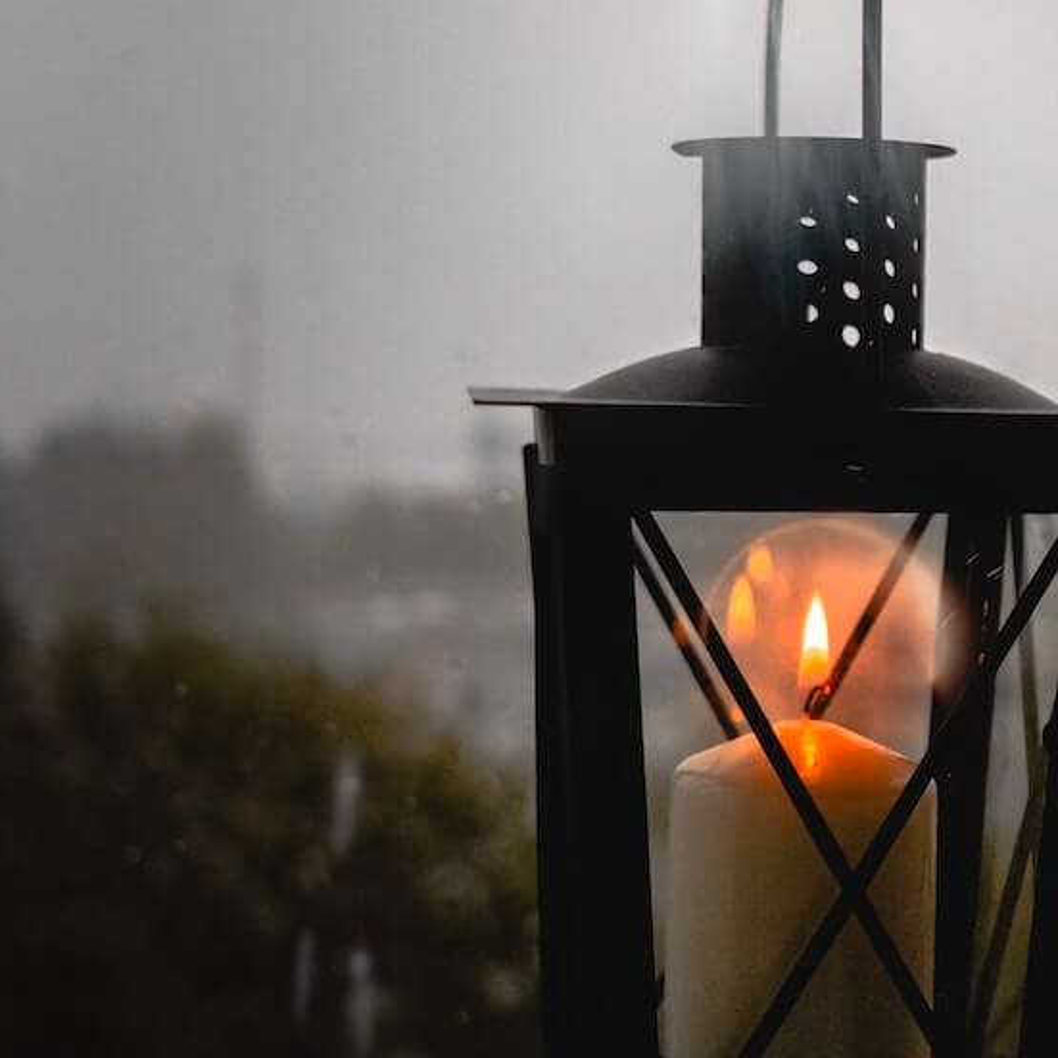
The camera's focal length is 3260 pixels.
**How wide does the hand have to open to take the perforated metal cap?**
0.052 metres.

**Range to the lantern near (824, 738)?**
0.637 metres.

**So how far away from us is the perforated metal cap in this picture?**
0.610 metres.

